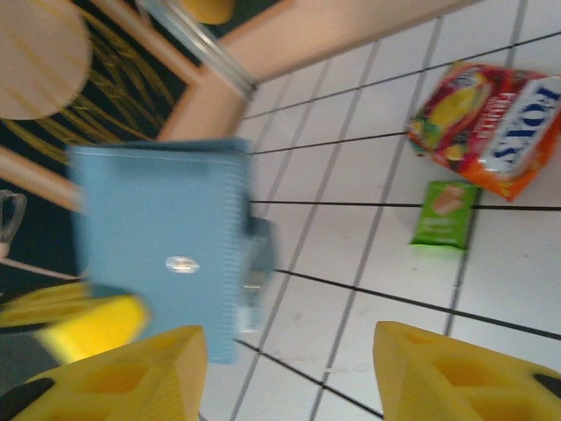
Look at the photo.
Side of the green packet with respect to the end effector: left or right? right
How far forward of the tool tip is the green packet, along the tool axis? 21.1 centimetres
